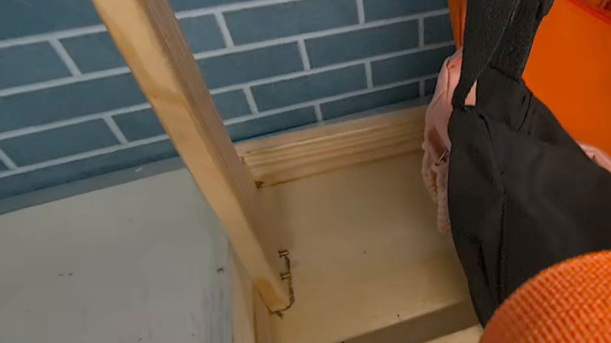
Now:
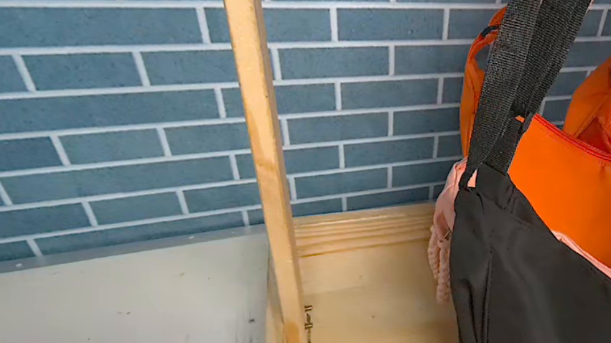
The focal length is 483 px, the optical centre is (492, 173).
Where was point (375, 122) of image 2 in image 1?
[340, 6]
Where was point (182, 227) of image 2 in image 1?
[124, 159]
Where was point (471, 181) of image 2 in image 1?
[470, 98]
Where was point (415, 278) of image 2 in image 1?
[412, 200]
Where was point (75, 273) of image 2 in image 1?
out of view
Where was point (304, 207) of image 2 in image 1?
[270, 120]
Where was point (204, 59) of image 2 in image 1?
out of view
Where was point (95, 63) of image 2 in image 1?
out of view
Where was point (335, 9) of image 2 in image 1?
out of view
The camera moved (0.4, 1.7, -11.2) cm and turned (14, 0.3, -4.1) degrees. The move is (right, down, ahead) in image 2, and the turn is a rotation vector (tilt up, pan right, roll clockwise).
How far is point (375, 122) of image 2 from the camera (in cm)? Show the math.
In image 1: (340, 6)
Lens distortion: small, but non-square pixels can throw off triangulation
Depth ~ 61.6 cm
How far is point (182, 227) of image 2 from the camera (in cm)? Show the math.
In image 1: (124, 159)
Lens distortion: small
Corrected for the turn = (124, 159) rotated by (-14, -0.3, 4.1) degrees = (112, 251)
Shift in x = 112 - 182 = -70 px
Pixels from centre = 112 - 492 = -380 px
Depth = (focal length * move right - pixels from centre * move ahead) / shift = (483 * 0.4 - (-380) * (-11.2)) / (-70) = (193.2 - 4256) / (-70) = -4062.8 / (-70) = 58.0 cm
